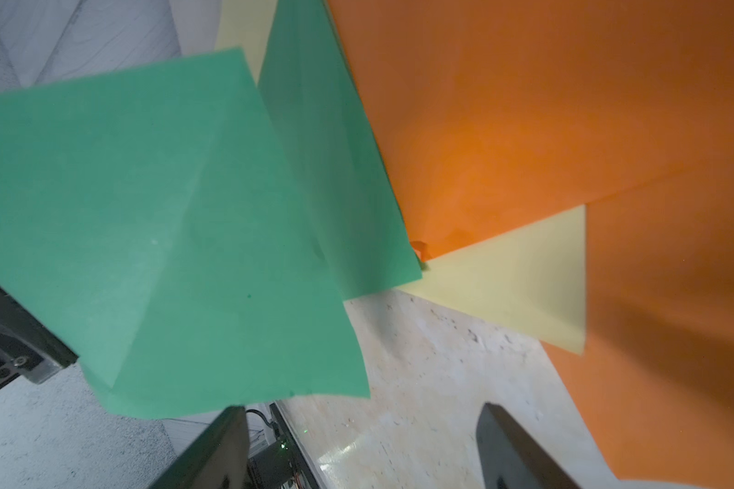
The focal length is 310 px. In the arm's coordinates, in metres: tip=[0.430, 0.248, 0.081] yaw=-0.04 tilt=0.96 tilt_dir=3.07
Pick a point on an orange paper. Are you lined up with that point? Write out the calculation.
Orange paper: at (556, 71)
Going straight down, the gripper lands at: (491, 327)
Error right in the picture ~ 0.005 m
Error up in the picture ~ 0.088 m
Picture right, in the arm's axes = (cos(yaw), sin(yaw)) = (cos(-0.04), sin(-0.04)) = (0.999, -0.040)
Picture up, in the arm's axes = (-sin(yaw), cos(yaw)) = (0.040, 0.999)
Move = error right * picture right + error up * picture up = 0.005 * (0.999, -0.040) + 0.088 * (0.040, 0.999) = (0.009, 0.088) m
New position = tip + move = (0.430, 0.248) + (0.009, 0.088) = (0.439, 0.336) m
Length of the move = sqrt(0.009**2 + 0.088**2) = 0.088 m
Lined up (within 0.02 m)? 0.088 >= 0.02, so no
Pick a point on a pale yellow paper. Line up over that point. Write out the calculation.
Pale yellow paper: at (513, 279)
Going straight down, the gripper lands at: (491, 327)
Error right in the picture ~ 0.005 m
Error up in the picture ~ 0.024 m
Picture right, in the arm's axes = (cos(yaw), sin(yaw)) = (cos(-0.04), sin(-0.04)) = (0.999, -0.040)
Picture up, in the arm's axes = (-sin(yaw), cos(yaw)) = (0.040, 0.999)
Move = error right * picture right + error up * picture up = 0.005 * (0.999, -0.040) + 0.024 * (0.040, 0.999) = (0.006, 0.024) m
New position = tip + move = (0.430, 0.248) + (0.006, 0.024) = (0.436, 0.272) m
Length of the move = sqrt(0.006**2 + 0.024**2) = 0.025 m
Already lined up (within 0.02 m)? 0.025 >= 0.02, so no
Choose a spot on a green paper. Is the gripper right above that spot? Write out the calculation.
Green paper: at (118, 195)
Going straight down, the gripper lands at: (491, 327)
Error right in the picture ~ -0.081 m
Error up in the picture ~ 0.051 m
Picture right, in the arm's axes = (cos(yaw), sin(yaw)) = (cos(-0.04), sin(-0.04)) = (0.999, -0.040)
Picture up, in the arm's axes = (-sin(yaw), cos(yaw)) = (0.040, 0.999)
Move = error right * picture right + error up * picture up = -0.081 * (0.999, -0.040) + 0.051 * (0.040, 0.999) = (-0.079, 0.054) m
New position = tip + move = (0.430, 0.248) + (-0.079, 0.054) = (0.351, 0.302) m
Length of the move = sqrt((-0.079)**2 + 0.054**2) = 0.096 m
Lined up (within 0.02 m)? 0.096 >= 0.02, so no
